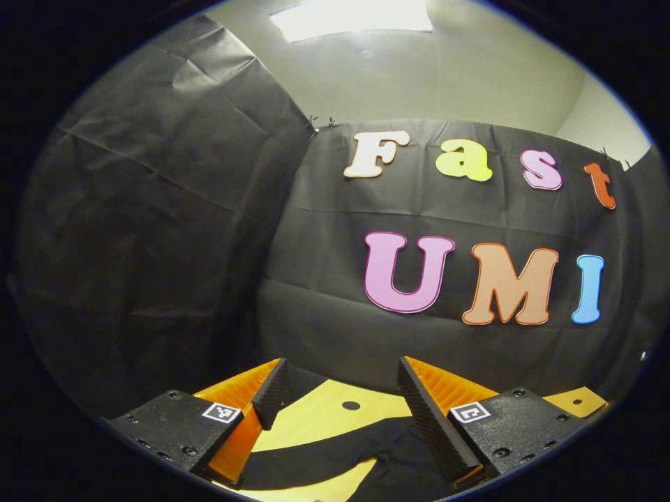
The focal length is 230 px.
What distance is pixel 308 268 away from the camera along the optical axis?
2.859ft

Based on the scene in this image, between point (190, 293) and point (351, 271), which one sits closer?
point (190, 293)

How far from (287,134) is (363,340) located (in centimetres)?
106.3

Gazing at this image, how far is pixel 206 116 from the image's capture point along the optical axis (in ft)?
1.56

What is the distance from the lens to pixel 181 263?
521mm

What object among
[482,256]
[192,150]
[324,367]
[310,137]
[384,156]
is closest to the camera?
[192,150]

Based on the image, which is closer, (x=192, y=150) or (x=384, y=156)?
(x=192, y=150)

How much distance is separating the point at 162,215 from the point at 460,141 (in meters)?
1.11

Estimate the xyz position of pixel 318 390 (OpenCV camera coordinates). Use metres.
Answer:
(-0.061, 0.525, 0.600)

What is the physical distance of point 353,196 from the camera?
88.4 centimetres

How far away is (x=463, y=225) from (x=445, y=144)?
435 millimetres

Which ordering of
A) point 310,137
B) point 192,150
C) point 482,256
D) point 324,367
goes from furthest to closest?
point 310,137
point 324,367
point 482,256
point 192,150

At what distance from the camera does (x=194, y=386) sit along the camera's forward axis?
50.2 cm

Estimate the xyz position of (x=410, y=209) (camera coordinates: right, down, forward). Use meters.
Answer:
(0.275, -0.173, 0.759)

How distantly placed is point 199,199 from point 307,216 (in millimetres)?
490

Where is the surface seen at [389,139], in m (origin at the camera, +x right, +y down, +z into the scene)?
(0.247, -0.600, 0.896)

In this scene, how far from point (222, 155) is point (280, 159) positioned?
0.36 meters

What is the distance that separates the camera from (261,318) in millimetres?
888

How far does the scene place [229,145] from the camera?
24.13 inches

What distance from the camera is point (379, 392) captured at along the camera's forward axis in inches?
24.05

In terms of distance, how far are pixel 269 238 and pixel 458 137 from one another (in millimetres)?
985

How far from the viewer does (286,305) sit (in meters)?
0.86

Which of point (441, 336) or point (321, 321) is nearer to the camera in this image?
point (441, 336)
